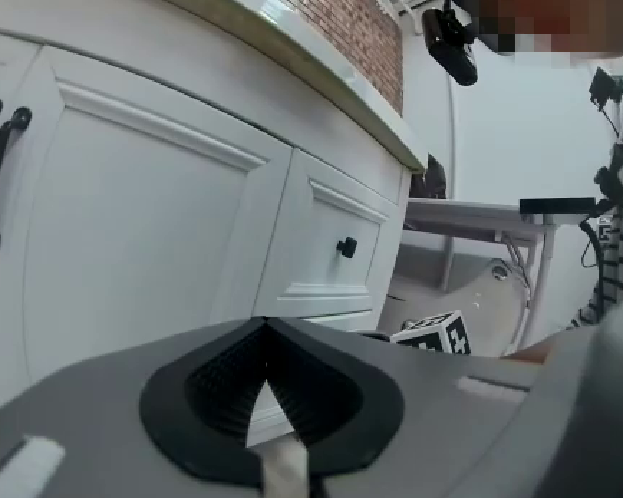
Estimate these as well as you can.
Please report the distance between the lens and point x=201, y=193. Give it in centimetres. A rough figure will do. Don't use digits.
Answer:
Nineteen centimetres.
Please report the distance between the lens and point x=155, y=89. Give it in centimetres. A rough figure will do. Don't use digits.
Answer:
Thirteen centimetres.
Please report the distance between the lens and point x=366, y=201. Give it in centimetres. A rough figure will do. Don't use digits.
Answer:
Thirty-seven centimetres.
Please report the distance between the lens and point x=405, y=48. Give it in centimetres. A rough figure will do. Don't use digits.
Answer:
One hundred thirty-eight centimetres.
